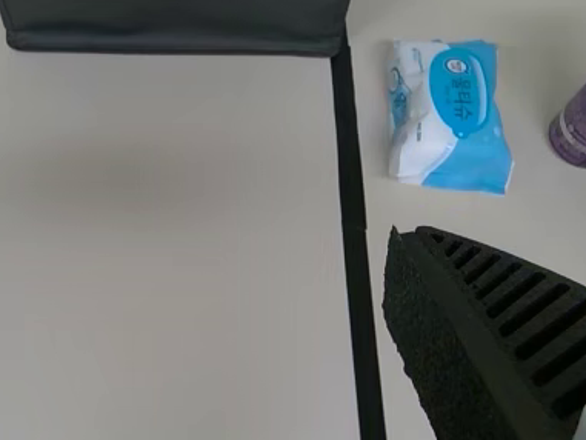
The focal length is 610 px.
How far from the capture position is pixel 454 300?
94 millimetres

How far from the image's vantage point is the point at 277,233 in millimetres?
473

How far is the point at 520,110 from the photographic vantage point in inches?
21.59

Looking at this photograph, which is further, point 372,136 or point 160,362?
point 372,136

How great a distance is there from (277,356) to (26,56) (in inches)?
13.40

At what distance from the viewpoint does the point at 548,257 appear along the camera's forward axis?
0.493 meters

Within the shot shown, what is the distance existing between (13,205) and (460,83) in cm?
36.2

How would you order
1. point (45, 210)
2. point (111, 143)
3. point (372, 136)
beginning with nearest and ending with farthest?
1. point (45, 210)
2. point (111, 143)
3. point (372, 136)

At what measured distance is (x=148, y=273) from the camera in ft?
1.465

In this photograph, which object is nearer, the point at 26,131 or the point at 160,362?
the point at 160,362

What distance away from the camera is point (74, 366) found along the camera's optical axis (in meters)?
0.413

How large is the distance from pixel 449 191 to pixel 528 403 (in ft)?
1.458

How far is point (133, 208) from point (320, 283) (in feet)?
0.514

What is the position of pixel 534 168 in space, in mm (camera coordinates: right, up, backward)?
(199, 43, -525)

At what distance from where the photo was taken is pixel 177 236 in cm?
46.1

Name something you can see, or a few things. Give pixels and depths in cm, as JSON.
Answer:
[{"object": "desk", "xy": [145, 376], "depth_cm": 41.6}]

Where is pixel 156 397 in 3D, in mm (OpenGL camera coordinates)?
(-95, -123, -412)

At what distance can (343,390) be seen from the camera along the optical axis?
0.431 metres
